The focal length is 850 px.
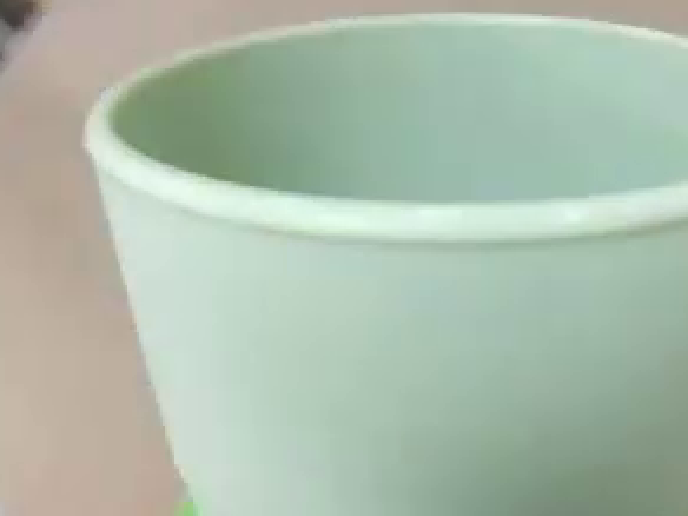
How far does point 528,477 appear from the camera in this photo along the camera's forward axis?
7.0 cm

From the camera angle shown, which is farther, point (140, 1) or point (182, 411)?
point (140, 1)

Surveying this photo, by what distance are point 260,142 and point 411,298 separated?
0.194 ft

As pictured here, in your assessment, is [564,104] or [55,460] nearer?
[564,104]

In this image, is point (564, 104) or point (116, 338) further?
point (116, 338)

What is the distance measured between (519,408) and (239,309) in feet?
0.08

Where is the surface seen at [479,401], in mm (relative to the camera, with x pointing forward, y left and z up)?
(65, -11, -11)

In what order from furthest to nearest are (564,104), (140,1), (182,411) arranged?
1. (140,1)
2. (564,104)
3. (182,411)

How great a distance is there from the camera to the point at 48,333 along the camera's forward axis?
502 millimetres

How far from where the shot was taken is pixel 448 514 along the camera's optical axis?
0.240 feet

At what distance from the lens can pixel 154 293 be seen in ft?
0.25

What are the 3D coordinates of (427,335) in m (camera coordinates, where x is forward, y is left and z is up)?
(0.062, -0.006, -0.006)

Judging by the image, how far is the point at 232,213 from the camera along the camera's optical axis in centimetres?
6.2

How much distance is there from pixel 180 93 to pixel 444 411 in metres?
0.06

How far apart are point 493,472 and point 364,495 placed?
0.01 metres

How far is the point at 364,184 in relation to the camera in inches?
4.88

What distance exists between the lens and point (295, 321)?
65mm

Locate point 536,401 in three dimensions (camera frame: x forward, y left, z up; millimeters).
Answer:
(65, -15, -11)

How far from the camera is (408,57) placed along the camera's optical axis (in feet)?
0.40

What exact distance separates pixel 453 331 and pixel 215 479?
0.04 meters

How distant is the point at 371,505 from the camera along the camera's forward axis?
75 mm

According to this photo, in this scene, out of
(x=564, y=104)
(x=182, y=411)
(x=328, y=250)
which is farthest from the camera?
(x=564, y=104)
